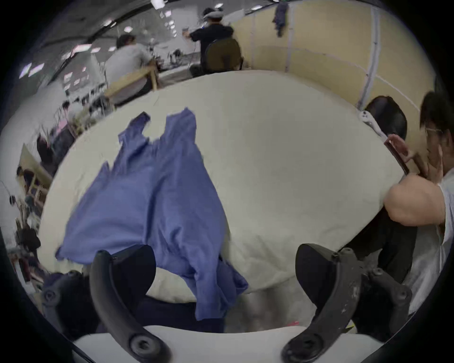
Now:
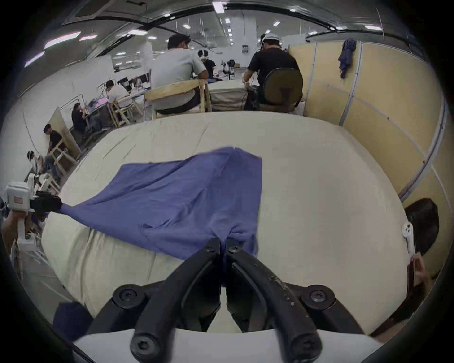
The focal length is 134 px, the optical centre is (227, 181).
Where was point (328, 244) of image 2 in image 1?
[273, 118]
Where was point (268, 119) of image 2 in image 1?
[211, 77]
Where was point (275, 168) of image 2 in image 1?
[218, 95]
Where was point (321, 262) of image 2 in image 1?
[271, 127]
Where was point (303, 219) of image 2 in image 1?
[245, 110]
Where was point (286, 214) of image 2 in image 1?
[229, 110]
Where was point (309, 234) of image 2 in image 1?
[253, 115]
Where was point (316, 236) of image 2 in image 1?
[260, 115]
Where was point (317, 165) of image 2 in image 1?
[254, 88]
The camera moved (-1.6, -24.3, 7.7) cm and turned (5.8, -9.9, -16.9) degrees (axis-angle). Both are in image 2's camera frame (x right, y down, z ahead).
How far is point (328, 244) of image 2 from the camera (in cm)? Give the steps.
Same point in image 1: (273, 118)
Lens distortion: too large to triangulate
Depth: about 24.4 cm
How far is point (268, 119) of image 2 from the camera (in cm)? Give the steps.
Same point in image 1: (211, 77)
Lens distortion: too large to triangulate
Depth: about 70.6 cm
